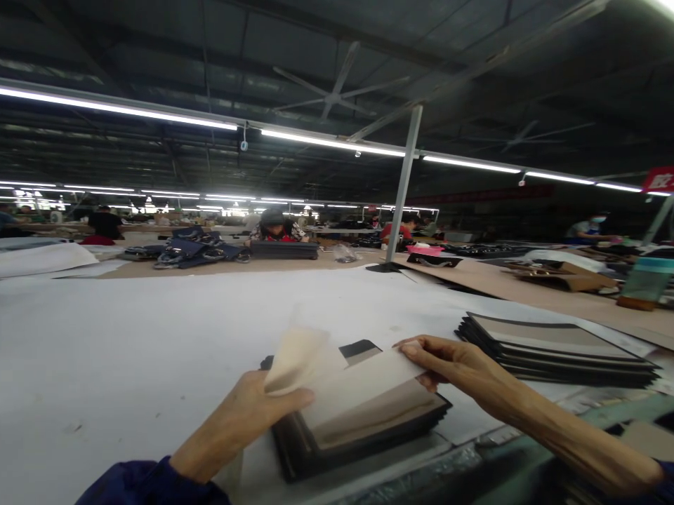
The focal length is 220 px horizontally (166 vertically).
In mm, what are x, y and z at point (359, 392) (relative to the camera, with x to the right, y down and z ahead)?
(22, 200, 240)

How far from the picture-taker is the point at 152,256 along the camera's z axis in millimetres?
1084

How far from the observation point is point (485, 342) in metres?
0.506

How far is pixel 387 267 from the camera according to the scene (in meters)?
1.256

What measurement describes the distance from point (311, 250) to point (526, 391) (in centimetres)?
134.8

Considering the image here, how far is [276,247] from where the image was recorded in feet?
4.695

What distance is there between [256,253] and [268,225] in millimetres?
327

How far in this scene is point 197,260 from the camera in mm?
1029

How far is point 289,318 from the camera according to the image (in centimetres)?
56.7

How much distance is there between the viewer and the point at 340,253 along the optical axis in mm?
1495

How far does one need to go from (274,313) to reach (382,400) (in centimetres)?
39.6

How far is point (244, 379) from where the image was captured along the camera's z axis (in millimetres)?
211

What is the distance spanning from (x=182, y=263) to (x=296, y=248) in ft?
2.356

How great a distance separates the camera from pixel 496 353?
46.3cm

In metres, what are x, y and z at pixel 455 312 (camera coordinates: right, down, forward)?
(0.326, 0.233, 0.712)

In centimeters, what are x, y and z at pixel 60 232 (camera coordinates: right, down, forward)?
(-531.1, -51.5, 320.0)
